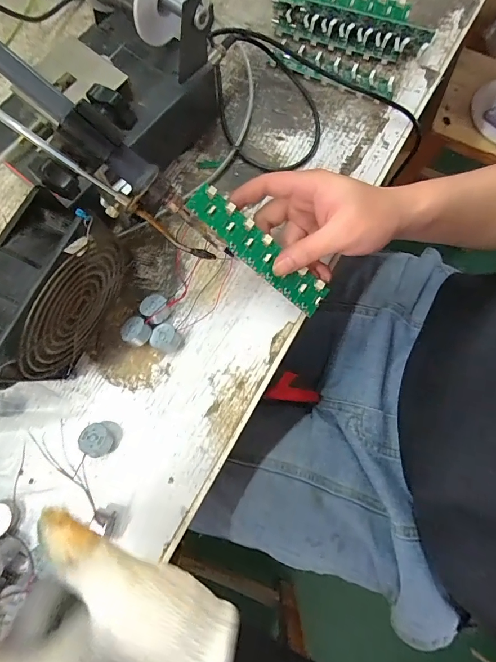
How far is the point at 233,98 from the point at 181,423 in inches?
12.89

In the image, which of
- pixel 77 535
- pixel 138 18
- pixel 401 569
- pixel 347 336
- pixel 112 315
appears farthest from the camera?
pixel 347 336

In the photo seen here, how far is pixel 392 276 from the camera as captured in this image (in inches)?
18.73

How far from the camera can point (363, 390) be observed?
16.85 inches

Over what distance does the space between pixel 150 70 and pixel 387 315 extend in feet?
1.142

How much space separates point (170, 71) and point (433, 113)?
60.5 cm

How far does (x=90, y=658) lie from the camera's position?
0.179 metres

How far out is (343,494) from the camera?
0.411 m

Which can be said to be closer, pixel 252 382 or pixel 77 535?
pixel 77 535

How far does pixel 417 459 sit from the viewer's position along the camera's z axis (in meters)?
0.399

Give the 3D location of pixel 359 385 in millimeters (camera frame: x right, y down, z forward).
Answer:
(123, 58, 433)

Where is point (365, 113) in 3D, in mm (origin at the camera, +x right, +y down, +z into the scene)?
(123, -228, 374)

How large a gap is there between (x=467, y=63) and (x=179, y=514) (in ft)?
2.923

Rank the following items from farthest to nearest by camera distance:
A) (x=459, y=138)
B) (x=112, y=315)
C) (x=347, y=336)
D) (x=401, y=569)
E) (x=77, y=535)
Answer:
1. (x=459, y=138)
2. (x=347, y=336)
3. (x=401, y=569)
4. (x=112, y=315)
5. (x=77, y=535)

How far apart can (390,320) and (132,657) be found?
0.368m

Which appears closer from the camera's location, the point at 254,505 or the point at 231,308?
the point at 231,308

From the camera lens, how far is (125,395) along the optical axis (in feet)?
1.104

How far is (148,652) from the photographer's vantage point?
18.2 cm

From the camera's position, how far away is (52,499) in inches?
12.84

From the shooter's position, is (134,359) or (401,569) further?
(401,569)

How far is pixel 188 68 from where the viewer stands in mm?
290

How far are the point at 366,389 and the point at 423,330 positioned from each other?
0.315ft

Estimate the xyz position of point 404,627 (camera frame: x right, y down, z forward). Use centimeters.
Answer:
(15.0, 28.0, 40.7)
